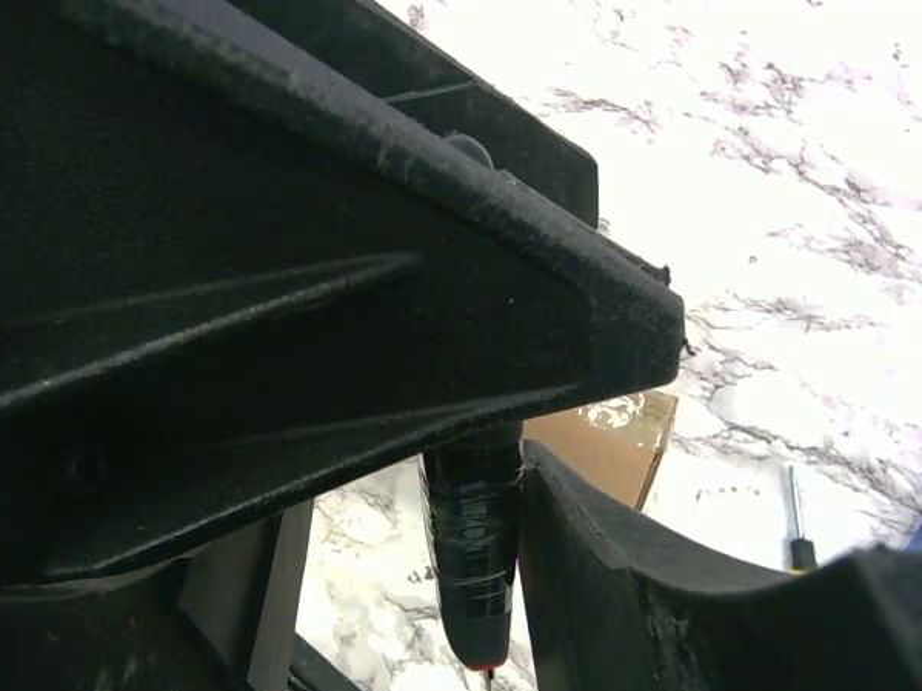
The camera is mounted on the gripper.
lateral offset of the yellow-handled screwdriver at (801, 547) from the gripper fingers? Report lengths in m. 0.245 metres to the right
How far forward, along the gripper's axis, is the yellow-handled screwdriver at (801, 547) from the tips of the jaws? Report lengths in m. 0.082 metres
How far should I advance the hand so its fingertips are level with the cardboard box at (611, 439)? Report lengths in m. 0.060 metres
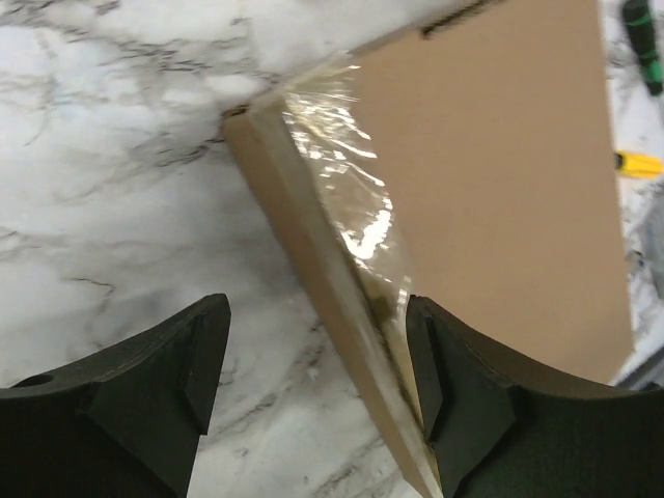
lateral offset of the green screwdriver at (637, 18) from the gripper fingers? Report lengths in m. 0.242 metres to the right
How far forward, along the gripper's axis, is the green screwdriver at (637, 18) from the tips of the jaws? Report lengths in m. 0.260 metres
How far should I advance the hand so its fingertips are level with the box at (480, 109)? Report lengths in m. 0.067 metres
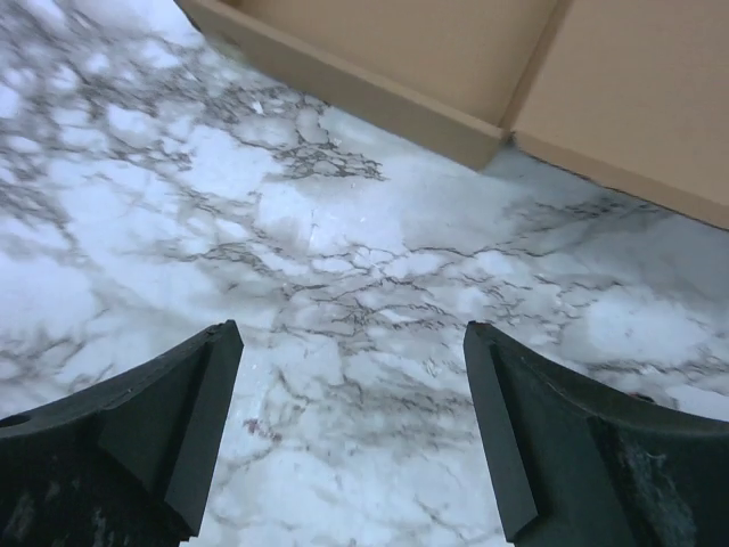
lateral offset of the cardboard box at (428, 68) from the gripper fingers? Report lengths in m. 0.044 metres to the right
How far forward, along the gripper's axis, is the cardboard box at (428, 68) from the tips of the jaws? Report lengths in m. 0.190 metres
